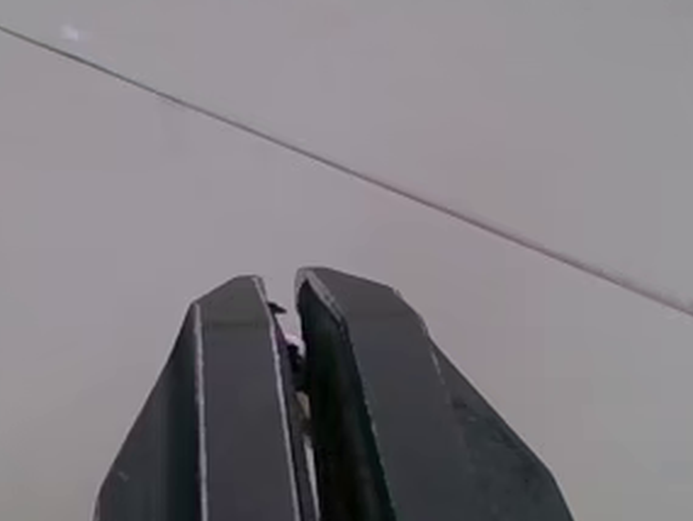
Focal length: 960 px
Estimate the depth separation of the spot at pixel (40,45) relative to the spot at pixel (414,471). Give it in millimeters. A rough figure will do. 202 mm
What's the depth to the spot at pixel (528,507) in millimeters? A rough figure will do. 68 mm
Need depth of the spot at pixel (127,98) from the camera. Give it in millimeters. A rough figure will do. 251 mm
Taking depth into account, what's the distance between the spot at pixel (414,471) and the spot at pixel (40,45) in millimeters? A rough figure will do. 236 mm
